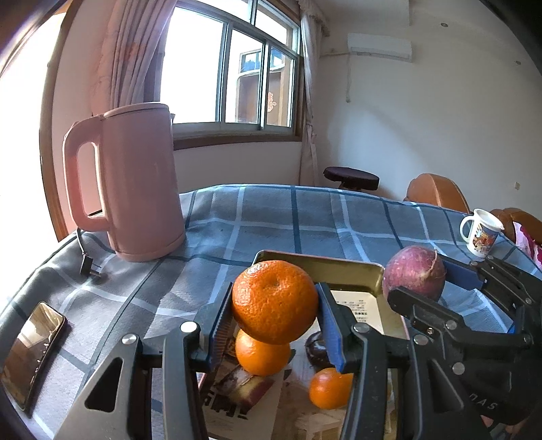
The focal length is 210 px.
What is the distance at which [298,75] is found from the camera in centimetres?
186.6

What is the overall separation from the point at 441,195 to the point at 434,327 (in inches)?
56.50

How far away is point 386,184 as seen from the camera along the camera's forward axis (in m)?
2.25

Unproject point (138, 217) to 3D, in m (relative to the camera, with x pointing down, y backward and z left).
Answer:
(-0.022, -0.251, 0.191)

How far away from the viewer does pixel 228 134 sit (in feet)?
4.33

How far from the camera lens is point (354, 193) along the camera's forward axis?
424 millimetres

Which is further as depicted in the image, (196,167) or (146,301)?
(196,167)

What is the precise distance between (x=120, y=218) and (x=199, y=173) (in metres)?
1.06

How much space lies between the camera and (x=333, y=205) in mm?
403

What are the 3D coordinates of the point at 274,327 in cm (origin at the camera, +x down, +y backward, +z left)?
(4.3, -8.8, -0.1)

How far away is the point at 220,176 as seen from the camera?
139.2 cm

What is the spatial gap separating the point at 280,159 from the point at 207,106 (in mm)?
1013

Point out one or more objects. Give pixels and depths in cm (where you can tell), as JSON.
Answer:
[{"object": "mandarin", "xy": [275, 302], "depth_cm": 9.2}, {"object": "phone", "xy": [32, 346]}, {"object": "pink kettle", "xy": [136, 189], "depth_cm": 23.7}, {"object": "mug", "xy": [480, 233]}, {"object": "tray", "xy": [325, 268], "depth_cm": 23.6}]

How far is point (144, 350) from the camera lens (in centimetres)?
6.2

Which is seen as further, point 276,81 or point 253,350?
point 276,81

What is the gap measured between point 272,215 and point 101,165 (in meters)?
0.30

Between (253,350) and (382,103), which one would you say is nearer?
(253,350)

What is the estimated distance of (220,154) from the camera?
1318 millimetres
